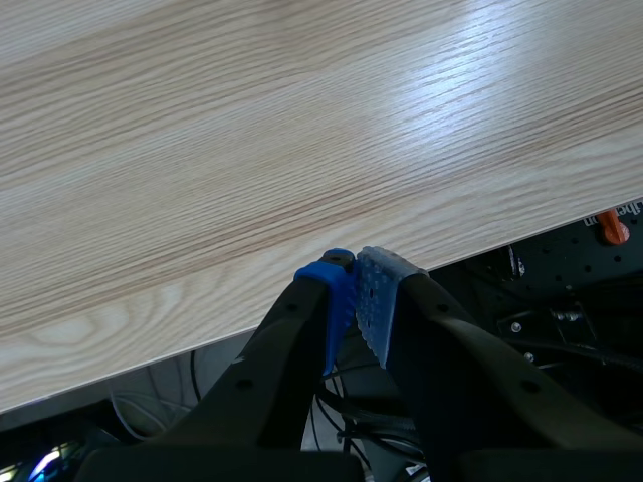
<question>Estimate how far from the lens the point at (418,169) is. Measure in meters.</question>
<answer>0.200 m</answer>
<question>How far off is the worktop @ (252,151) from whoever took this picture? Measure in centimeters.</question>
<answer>21.2 cm</answer>
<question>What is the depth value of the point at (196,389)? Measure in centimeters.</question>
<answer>89.5 cm</answer>
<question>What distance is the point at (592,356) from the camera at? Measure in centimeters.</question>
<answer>35.6 cm</answer>
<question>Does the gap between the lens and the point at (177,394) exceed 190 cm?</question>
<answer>nope</answer>
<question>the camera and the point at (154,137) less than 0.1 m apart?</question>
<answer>nope</answer>
